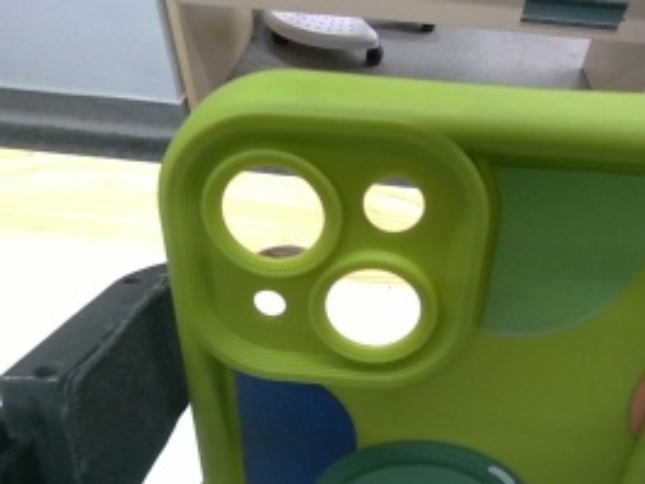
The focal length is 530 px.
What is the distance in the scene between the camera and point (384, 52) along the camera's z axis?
180.4 cm

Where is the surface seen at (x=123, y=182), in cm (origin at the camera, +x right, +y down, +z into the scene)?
(-11.8, -3.6, 32.9)

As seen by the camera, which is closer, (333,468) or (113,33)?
(333,468)

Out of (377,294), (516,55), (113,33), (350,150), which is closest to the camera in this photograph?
(350,150)

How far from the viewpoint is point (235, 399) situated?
0.073 metres

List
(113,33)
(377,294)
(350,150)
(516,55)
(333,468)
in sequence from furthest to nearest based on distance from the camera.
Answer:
(516,55), (113,33), (377,294), (333,468), (350,150)

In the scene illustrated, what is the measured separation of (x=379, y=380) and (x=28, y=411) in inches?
1.61

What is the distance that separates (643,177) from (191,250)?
0.049 metres

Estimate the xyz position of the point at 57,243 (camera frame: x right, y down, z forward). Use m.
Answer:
(-0.125, 0.001, 0.264)

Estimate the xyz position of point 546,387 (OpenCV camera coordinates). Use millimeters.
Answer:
(28, 18, 64)

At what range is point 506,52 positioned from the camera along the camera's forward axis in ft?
5.986

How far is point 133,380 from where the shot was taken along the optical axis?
0.076 meters

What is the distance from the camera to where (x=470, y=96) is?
0.170 ft

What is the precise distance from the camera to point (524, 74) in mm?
1712

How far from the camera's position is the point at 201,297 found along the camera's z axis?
65 mm

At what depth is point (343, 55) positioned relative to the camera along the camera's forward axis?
177.0cm

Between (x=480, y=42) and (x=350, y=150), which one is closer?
(x=350, y=150)

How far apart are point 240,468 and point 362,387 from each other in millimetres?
26

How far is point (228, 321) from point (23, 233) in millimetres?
242

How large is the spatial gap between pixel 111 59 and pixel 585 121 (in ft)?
4.930

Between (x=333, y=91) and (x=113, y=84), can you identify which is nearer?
(x=333, y=91)

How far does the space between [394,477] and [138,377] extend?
0.039 meters

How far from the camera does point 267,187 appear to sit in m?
0.324
